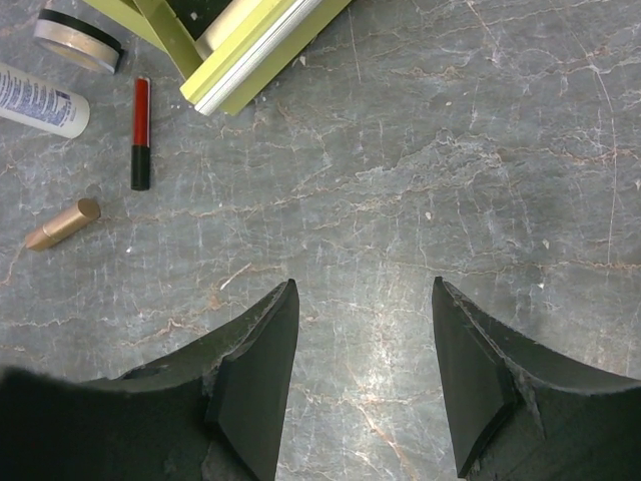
**Fingertips: closer than 74 cm to the tan tube?**
yes

**Would the gripper have to move left or right to meet the round compact?**
left

**How far ahead of the fingertips, along the approach axis, is the round compact? (in centimeters) Just the number.**
27.7

